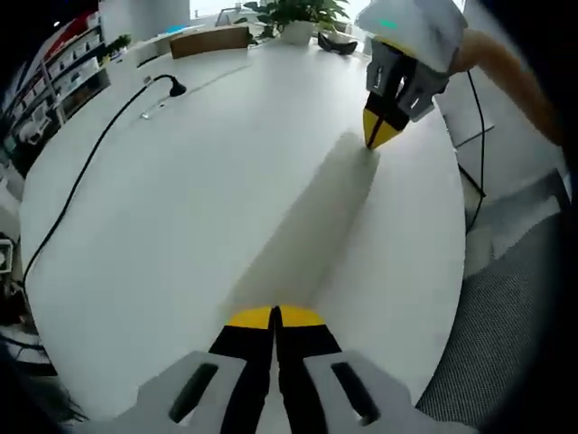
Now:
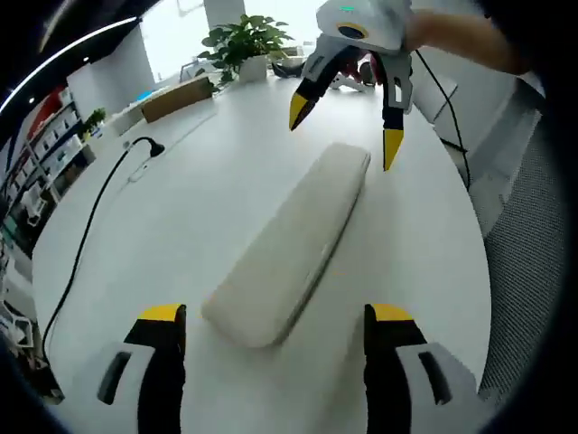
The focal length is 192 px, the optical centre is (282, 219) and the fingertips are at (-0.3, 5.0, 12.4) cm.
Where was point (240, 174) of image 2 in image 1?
[262, 140]
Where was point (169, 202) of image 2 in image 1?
[180, 153]
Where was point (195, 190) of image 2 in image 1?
[211, 146]
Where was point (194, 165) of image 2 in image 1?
[214, 118]
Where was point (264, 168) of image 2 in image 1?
[287, 141]
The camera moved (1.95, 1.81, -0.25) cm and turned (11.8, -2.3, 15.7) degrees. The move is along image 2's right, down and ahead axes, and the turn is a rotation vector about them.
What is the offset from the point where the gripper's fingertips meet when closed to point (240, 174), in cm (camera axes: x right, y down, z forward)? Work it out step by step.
Match in image 1: (262, 140)
Lens distortion: too large to triangulate
Estimated depth: about 25.0 cm
Right of the camera: about -5.7 cm
Down from the camera: about -6.1 cm
Offset = (right, down, depth) - fingertips = (-5.7, -6.1, 25.0) - (-0.3, 5.0, 12.4) = (-5.4, -11.1, 12.6) cm
Between the fingers? no
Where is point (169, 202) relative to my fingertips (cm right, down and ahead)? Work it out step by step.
Match in image 1: (180, 153)
Lens distortion: too large to triangulate
Estimated depth: about 23.2 cm
Right of the camera: about -15.7 cm
Down from the camera: about -2.2 cm
Offset = (right, down, depth) - fingertips = (-15.7, -2.2, 23.2) - (-0.3, 5.0, 12.4) = (-15.4, -7.2, 10.8) cm
Between the fingers? no
